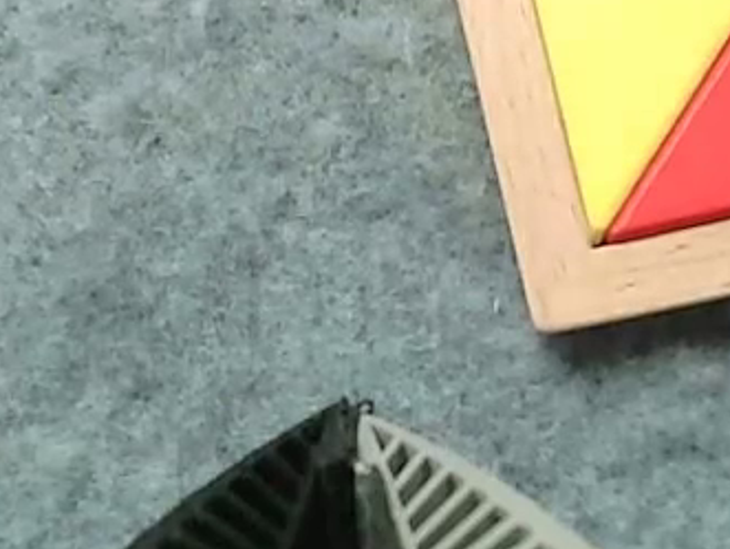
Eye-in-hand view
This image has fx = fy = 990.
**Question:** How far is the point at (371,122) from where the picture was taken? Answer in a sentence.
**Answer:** That's 0.144 m.

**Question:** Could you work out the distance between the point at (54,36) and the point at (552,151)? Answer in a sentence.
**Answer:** That's roughly 0.079 m.

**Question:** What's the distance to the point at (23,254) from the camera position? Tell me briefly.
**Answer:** 0.152 m, roughly.

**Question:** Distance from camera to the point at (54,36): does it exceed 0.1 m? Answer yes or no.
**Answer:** Yes

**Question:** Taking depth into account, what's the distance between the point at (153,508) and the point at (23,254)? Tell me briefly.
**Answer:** Straight line: 0.043 m.

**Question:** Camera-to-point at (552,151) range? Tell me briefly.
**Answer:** 0.130 m or so.

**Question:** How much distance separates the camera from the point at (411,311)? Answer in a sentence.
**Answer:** The point at (411,311) sits about 0.140 m away.

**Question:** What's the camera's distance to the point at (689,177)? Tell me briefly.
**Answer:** Around 0.126 m.

